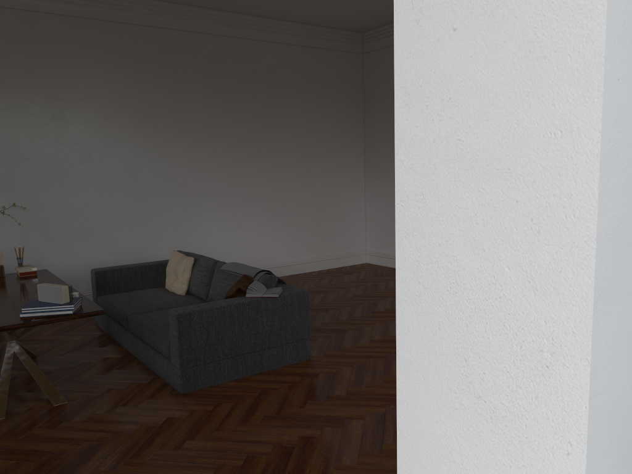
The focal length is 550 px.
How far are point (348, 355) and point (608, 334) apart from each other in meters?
3.92

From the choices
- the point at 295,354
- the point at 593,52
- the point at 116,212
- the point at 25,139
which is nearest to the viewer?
the point at 593,52

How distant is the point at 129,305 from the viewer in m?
5.57

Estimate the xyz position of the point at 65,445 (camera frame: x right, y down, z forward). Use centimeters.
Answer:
(-160, 126, 350)

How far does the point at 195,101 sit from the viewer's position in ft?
25.5

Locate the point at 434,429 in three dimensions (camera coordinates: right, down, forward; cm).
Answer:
(17, 26, 79)

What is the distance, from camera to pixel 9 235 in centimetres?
658

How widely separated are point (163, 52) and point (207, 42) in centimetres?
68

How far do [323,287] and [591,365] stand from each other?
22.3ft

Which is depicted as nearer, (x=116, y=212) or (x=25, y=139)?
(x=25, y=139)

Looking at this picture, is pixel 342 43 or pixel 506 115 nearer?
pixel 506 115

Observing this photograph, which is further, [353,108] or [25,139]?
[353,108]

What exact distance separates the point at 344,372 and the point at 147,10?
552 cm

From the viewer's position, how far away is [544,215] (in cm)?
61

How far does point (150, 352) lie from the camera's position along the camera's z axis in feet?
15.7

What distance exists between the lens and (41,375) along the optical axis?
4.32 m

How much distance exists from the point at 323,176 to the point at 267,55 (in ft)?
6.93

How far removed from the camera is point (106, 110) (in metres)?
7.08

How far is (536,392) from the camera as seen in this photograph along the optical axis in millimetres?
645

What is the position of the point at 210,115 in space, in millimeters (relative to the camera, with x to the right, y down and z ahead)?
(-1531, -1936, 7913)

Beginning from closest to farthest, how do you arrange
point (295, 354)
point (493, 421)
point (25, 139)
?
point (493, 421) < point (295, 354) < point (25, 139)

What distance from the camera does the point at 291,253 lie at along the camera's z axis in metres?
8.98

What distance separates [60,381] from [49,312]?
1.09 metres
